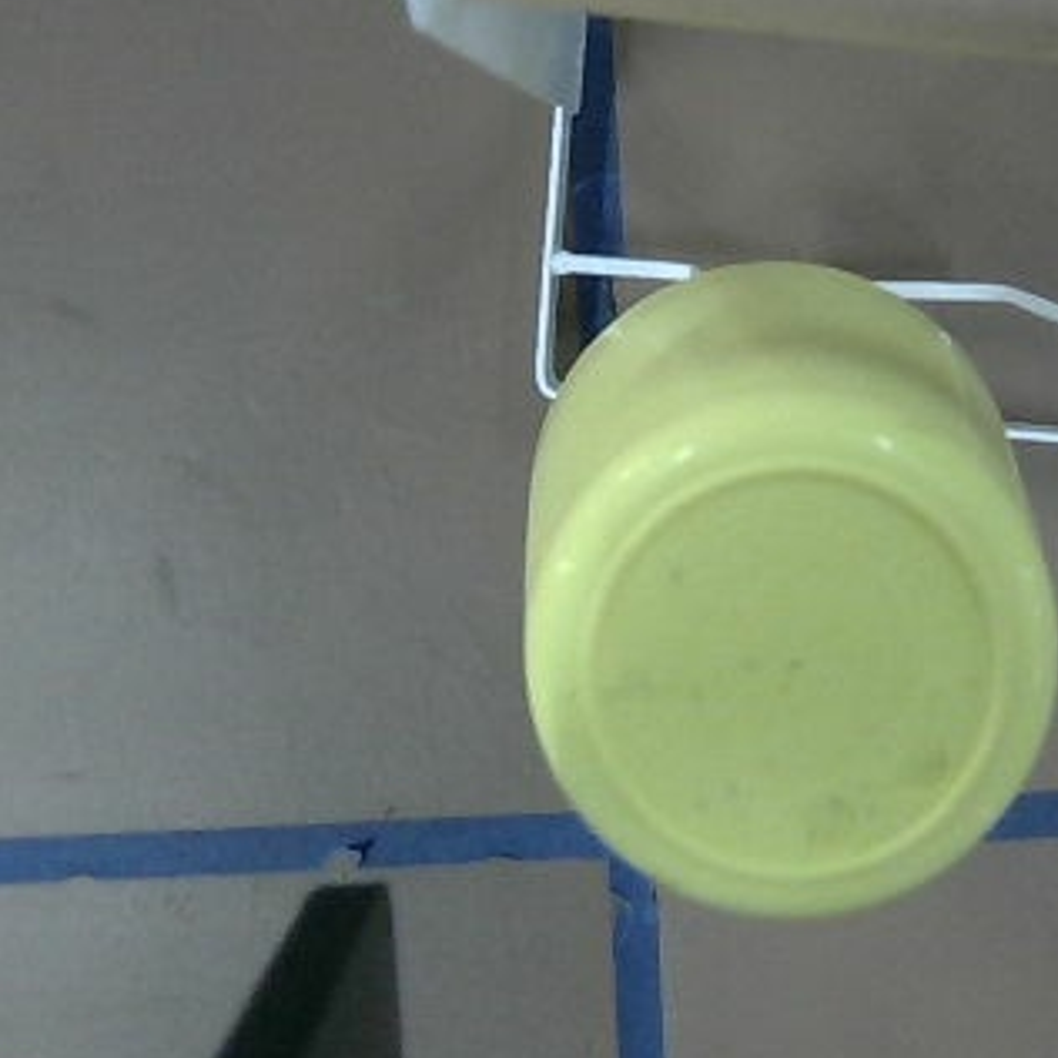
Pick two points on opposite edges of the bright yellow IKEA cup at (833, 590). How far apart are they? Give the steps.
Actual span ≈ 5.6 cm
Opposite edges: (527, 590), (1049, 590)
Span in the image = 1049 - 527 = 522 px
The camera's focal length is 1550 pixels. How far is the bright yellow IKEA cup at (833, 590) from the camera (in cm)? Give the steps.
Depth = focal length · actual span / span in the image = 1550 · 5.6 / 522 = 16.6 cm
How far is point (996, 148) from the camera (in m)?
0.32
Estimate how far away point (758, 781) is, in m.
0.16
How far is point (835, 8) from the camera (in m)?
0.14
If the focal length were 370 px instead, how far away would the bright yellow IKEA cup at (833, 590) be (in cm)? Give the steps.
Depth = focal length · actual span / span in the image = 370 · 5.6 / 522 = 4.0 cm
